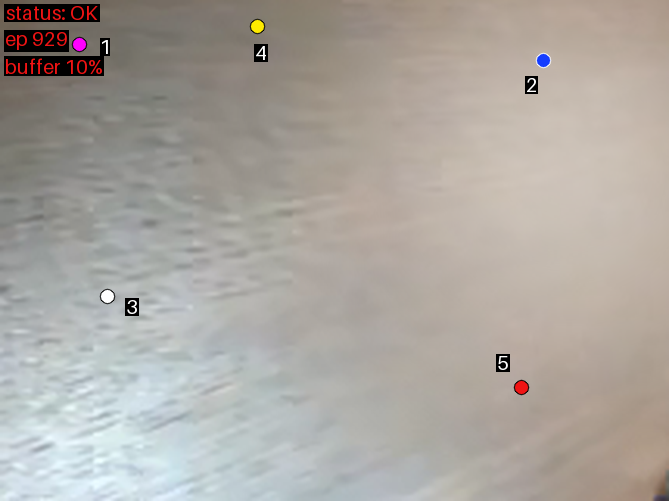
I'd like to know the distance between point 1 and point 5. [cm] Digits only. 16.3
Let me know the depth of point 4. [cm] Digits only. 12.5
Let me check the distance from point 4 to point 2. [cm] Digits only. 7.5
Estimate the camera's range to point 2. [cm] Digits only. 18.4
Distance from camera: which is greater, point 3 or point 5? point 5
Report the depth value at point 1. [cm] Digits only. 10.6
